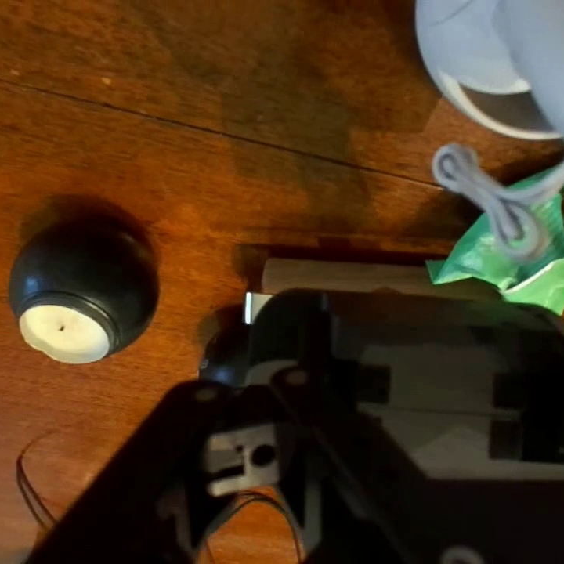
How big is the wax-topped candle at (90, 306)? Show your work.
Real size ≈ 6.8 cm
Edge pixels: (59, 224), (109, 355)
Apparent size = √((109 − 59)² + (355 − 224)²) = 140 px
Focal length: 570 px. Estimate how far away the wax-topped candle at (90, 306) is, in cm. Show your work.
Depth = focal length × real size / apparent size = 570 × 6.8 / 140 = 27.7 cm
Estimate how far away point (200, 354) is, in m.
0.363
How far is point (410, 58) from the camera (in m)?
0.227
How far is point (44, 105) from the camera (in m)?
0.248
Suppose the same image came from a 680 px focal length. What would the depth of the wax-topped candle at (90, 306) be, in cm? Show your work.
Depth = focal length × real size / apparent size = 680 × 6.8 / 140 = 33.0 cm
